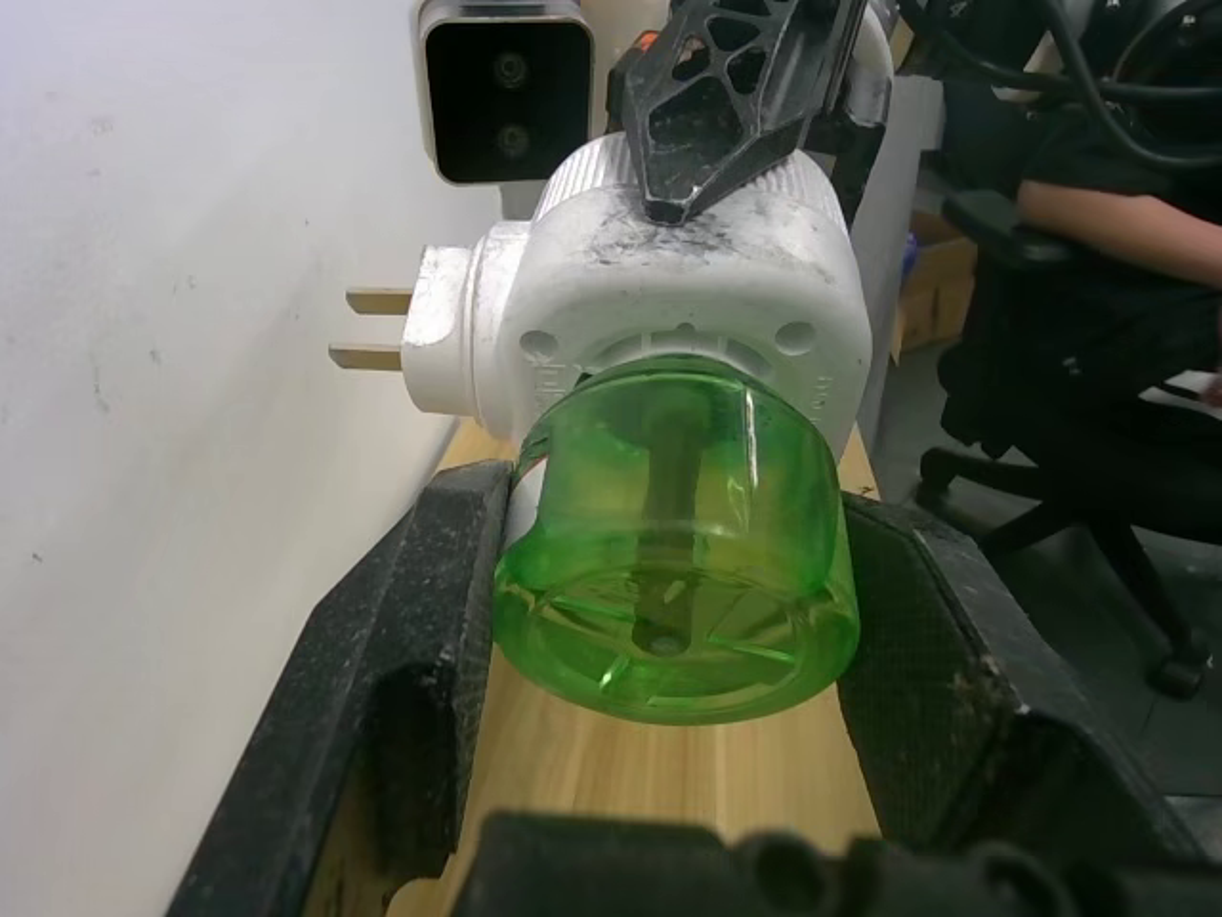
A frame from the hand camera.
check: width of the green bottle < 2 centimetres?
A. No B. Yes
A
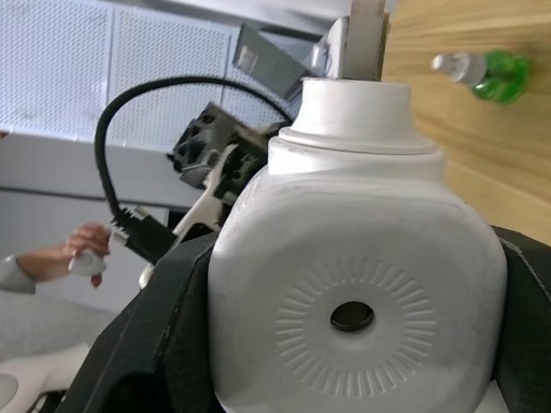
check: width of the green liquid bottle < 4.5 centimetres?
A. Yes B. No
A
